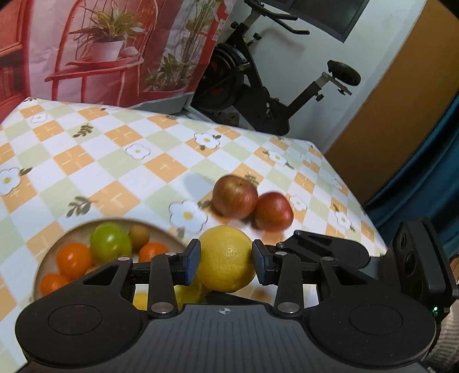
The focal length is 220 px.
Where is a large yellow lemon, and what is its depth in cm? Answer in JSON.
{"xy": [225, 270], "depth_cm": 14.7}
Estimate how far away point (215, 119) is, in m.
1.434
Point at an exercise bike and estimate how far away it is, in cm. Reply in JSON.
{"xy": [222, 87], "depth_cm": 128.2}
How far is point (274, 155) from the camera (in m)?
0.516
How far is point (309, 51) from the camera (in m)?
1.125
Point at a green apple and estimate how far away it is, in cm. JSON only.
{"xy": [110, 242], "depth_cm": 18.4}
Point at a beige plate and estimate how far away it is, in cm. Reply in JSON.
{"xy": [80, 233], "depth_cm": 19.4}
